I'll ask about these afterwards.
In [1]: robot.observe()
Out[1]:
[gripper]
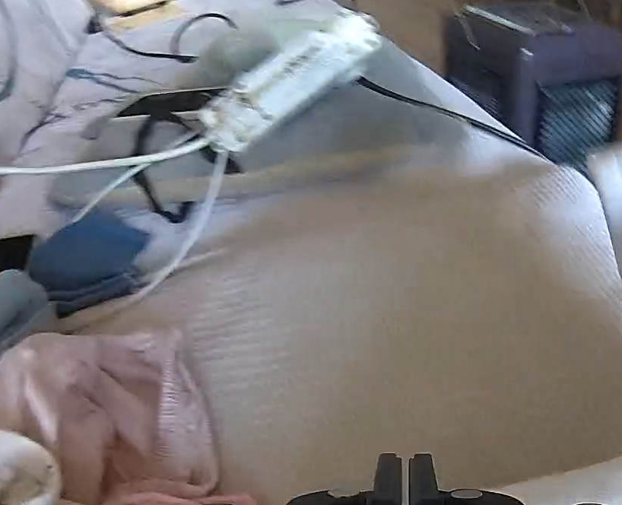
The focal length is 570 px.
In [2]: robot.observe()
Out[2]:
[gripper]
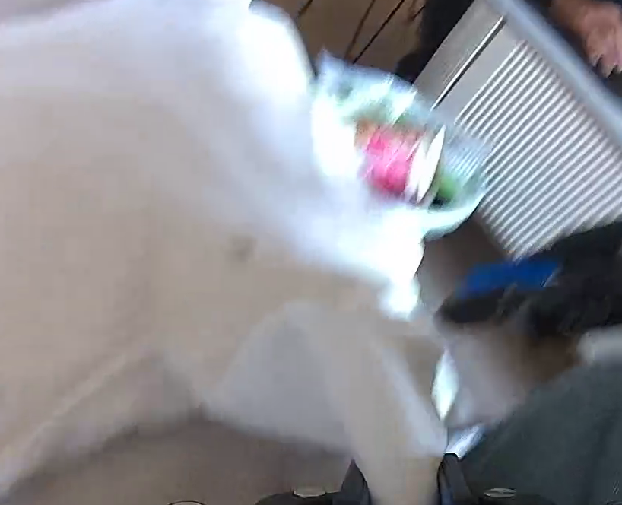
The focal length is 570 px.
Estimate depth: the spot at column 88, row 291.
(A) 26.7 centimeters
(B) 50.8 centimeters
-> A
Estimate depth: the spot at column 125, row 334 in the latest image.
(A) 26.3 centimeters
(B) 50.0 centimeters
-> A
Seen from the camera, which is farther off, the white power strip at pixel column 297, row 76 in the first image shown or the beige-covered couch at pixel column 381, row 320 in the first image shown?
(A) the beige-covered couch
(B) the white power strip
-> B
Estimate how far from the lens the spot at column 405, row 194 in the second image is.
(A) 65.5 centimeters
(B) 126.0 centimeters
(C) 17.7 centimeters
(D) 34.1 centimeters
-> A
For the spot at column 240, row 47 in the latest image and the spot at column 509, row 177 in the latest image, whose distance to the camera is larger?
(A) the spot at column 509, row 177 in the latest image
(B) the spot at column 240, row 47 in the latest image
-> A
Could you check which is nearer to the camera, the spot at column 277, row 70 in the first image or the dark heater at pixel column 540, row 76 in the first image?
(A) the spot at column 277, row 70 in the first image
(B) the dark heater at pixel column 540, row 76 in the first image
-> A
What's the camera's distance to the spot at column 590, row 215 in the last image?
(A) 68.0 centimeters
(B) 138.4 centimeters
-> A
